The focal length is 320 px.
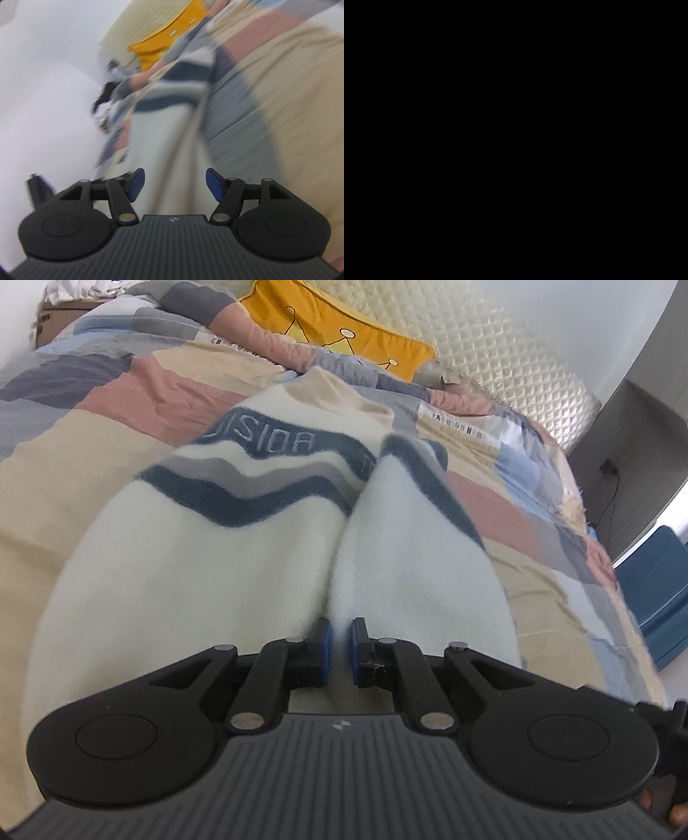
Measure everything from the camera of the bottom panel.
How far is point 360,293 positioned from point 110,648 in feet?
3.850

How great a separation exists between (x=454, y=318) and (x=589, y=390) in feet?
2.546

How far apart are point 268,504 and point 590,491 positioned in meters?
1.966

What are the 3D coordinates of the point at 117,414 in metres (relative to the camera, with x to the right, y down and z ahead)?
(-0.263, -0.160, 0.281)

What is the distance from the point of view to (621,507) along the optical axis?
1.282 metres

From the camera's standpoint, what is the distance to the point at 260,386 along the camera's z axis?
0.500 meters

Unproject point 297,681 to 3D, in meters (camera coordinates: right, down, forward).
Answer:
(-0.015, 0.040, 0.097)

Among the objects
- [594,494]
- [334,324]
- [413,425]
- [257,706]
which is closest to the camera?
[257,706]

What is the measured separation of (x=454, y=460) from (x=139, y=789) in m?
0.711

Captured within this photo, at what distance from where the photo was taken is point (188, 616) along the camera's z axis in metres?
0.173

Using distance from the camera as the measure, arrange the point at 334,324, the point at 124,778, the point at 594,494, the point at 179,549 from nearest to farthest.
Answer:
the point at 124,778
the point at 179,549
the point at 334,324
the point at 594,494

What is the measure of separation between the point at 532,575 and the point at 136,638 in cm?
51.9

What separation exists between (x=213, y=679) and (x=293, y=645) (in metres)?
0.033

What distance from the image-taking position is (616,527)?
4.260 ft

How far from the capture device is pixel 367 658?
105mm

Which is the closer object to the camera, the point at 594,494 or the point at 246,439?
the point at 246,439

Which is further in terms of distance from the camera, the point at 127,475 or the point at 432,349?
the point at 432,349

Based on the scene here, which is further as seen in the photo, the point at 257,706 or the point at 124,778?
the point at 257,706

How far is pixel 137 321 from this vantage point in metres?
0.434

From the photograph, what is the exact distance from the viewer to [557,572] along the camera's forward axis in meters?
0.552

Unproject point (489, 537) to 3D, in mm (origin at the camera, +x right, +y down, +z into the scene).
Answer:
(228, -25, 477)

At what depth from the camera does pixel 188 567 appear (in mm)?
192

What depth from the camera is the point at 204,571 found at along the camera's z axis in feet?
0.644
